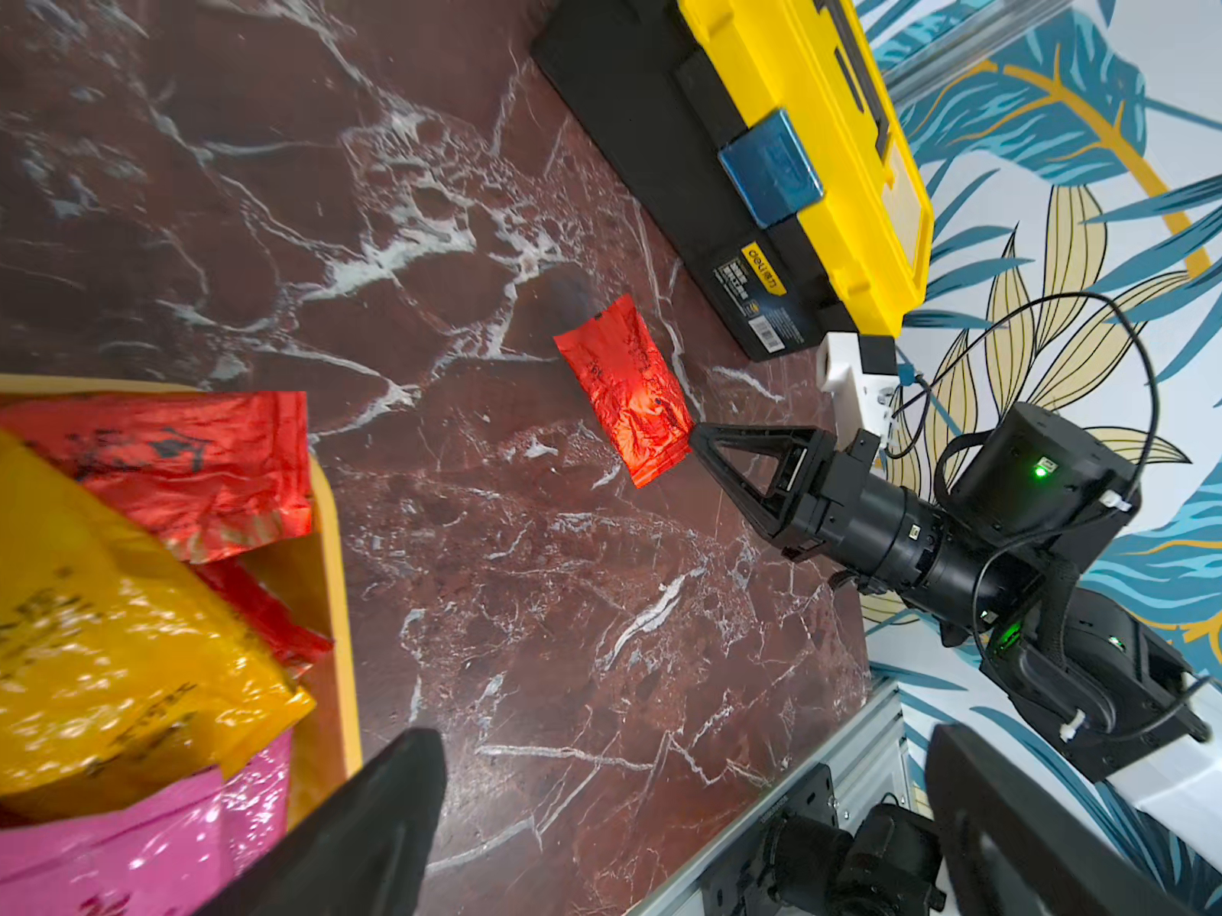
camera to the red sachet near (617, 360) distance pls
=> 31.5 cm
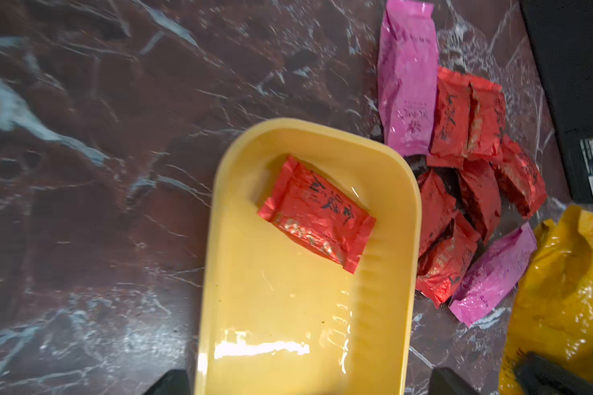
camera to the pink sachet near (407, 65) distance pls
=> 25.5 cm
